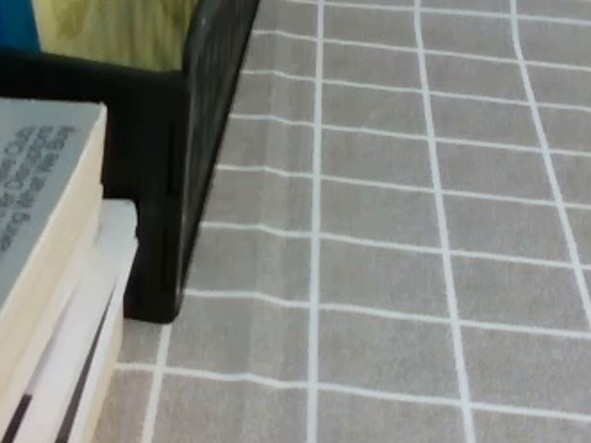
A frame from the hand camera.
Input: Which is the closer of the two, the spot at (518,16) or the spot at (100,120)?
(1) the spot at (518,16) (2) the spot at (100,120)
Output: (2) the spot at (100,120)
Input: I'd like to know how much farther the spot at (236,399) is than the spot at (93,129) from where the camera is.
(1) 56 mm (2) 27 mm (3) 39 mm (4) 19 mm
Output: (1) 56 mm
Input: depth of the spot at (116,29)
(1) 649 mm (2) 406 mm
Output: (2) 406 mm
Input: What is the depth value of the spot at (129,45)?
(1) 266 mm (2) 419 mm (3) 168 mm (4) 107 mm
Output: (2) 419 mm
Input: From the camera, how far is the spot at (424,272)?
(1) 248 mm (2) 400 mm
Output: (2) 400 mm
